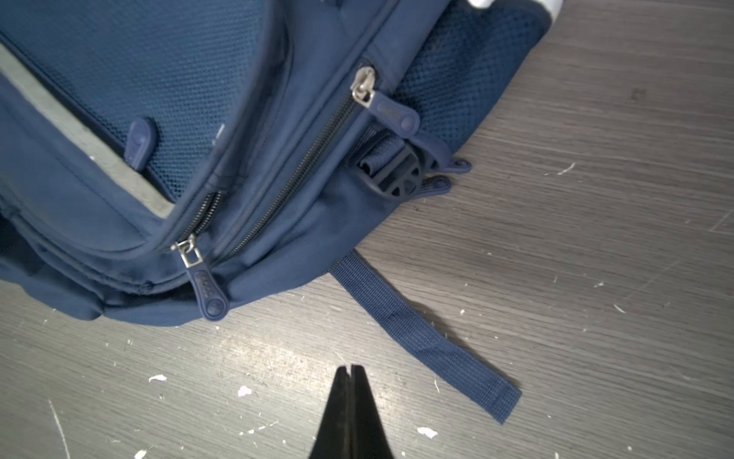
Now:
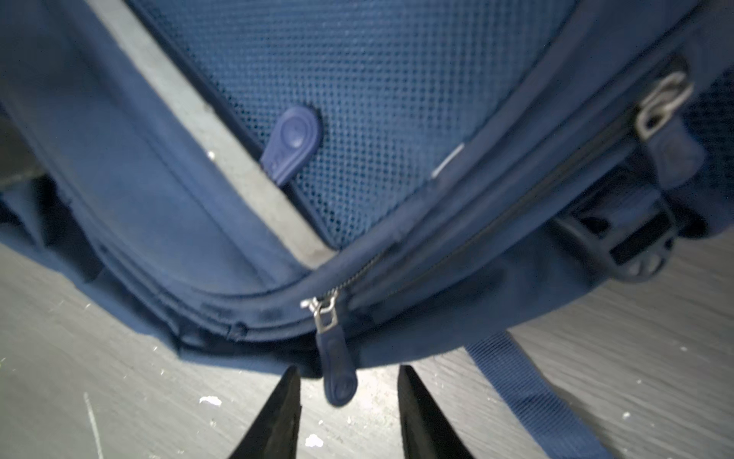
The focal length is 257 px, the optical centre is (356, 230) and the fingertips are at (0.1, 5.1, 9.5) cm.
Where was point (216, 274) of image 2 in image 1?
[112, 237]
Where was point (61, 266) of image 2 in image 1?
[11, 268]
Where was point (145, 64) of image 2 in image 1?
[43, 108]
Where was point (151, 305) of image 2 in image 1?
[81, 282]
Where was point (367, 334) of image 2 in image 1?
[240, 275]
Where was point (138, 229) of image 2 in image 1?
[61, 217]
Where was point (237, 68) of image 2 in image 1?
[104, 101]
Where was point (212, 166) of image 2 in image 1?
[93, 164]
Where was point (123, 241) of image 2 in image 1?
[51, 226]
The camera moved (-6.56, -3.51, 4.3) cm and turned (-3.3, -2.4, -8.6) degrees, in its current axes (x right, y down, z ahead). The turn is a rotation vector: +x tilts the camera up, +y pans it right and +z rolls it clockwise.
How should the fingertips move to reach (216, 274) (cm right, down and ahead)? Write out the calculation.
In image 1: (112, 237)
Lens distortion: small
Corrected for the turn = (112, 237) rotated by (3.3, 2.4, 8.6) degrees = (133, 188)
Shift in y = 188 − 274 = -86 px
Pixels from centre = 188 − 230 = -42 px
Depth = (focal length × move down − pixels from centre × move ahead) ÷ shift = (257 × (-3.51) − (-42) × 4.3) ÷ (-86) = (-902.07 − (-180.6)) ÷ (-86) = -721.47 ÷ (-86) = 8.4 cm
Right of the camera = (x − centre x) × depth ÷ focal length = (216 − 356) × 8.4 ÷ 257 = -4.6 cm
Down from the camera = (y − centre y) × depth ÷ focal length = (274 − 230) × 8.4 ÷ 257 = 1.4 cm
Offset = (right, down, depth) − fingertips = (-4.6, 1.4, 8.4) − (0.1, 5.1, 9.5) = (-4.7, -3.7, -1.1) cm
Between the fingers? no
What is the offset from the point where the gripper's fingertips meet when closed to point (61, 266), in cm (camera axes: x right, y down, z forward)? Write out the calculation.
In image 1: (11, 268)
Lens distortion: small
Corrected for the turn = (11, 268) rotated by (3.3, 2.4, 8.6) degrees = (39, 203)
Shift in y = 203 − 266 = -63 px
Pixels from centre = 203 − 230 = -27 px
Depth = (focal length × move down − pixels from centre × move ahead) ÷ shift = (257 × (-3.51) − (-27) × 4.3) ÷ (-63) = (-902.07 − (-116.1)) ÷ (-63) = -785.97 ÷ (-63) = 12.5 cm
Right of the camera ≈ -14.4 cm
Down from the camera ≈ 1.6 cm
Offset = (right, down, depth) − fingertips = (-14.4, 1.6, 12.5) − (0.1, 5.1, 9.5) = (-14.5, -3.5, 3.0) cm
Between the fingers? no
